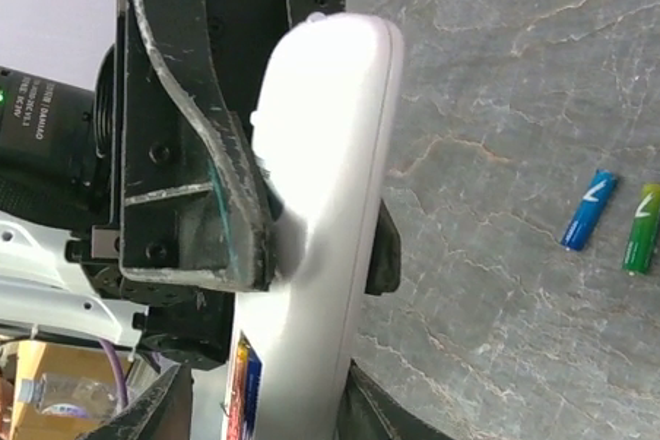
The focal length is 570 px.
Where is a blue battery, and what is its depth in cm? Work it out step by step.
Pixel: (576, 237)
Edge pixels: (569, 249), (609, 173)
Size in pixels = sqrt((609 - 569)^2 + (249 - 173)^2) = 86 px
Actual size: about 4.2 cm
Distance = focal length * actual size / size in pixels = 570 * 4.2 / 86 = 27.8 cm
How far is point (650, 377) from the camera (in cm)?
25.8
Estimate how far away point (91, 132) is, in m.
0.244
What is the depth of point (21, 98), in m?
0.236
